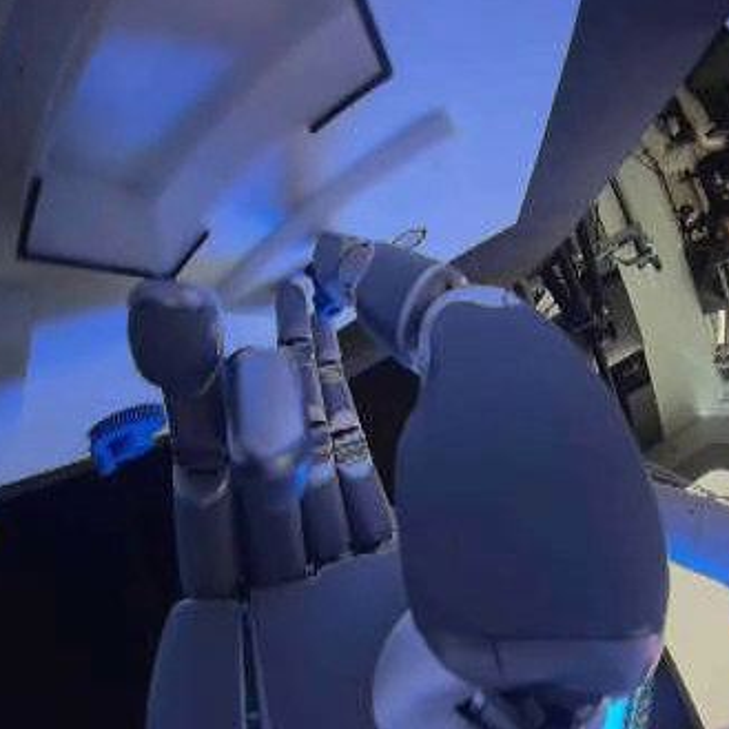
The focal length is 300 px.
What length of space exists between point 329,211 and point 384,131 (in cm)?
3.1

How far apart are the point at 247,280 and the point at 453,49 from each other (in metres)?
0.101

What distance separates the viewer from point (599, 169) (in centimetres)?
17.8

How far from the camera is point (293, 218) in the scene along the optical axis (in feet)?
0.337

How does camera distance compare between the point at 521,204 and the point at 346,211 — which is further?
the point at 521,204

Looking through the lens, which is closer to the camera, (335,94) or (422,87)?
(335,94)

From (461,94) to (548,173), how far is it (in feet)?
0.410

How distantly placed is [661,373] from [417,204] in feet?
10.387

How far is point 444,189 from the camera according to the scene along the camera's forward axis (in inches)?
5.13

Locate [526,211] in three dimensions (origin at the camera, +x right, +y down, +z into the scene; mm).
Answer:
(129, -102, 208)

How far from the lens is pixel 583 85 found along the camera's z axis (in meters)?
0.086

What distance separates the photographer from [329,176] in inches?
3.62

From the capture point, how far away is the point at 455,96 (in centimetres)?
8.0

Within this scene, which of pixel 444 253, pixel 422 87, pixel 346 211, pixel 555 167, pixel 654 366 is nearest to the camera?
pixel 422 87

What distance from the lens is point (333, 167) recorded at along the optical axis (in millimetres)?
89

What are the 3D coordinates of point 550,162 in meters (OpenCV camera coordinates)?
(0.112, -0.102, 0.145)

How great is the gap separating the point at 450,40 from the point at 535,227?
0.837 ft

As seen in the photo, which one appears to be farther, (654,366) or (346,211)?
(654,366)

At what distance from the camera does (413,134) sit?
0.292 feet

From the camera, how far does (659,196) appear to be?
162.3 cm

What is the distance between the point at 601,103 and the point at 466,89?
3.83 inches

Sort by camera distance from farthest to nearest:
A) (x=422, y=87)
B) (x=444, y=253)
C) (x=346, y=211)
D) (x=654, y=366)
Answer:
(x=654, y=366) → (x=444, y=253) → (x=346, y=211) → (x=422, y=87)

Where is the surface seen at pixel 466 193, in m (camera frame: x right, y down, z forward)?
(0.052, -0.073, 0.143)
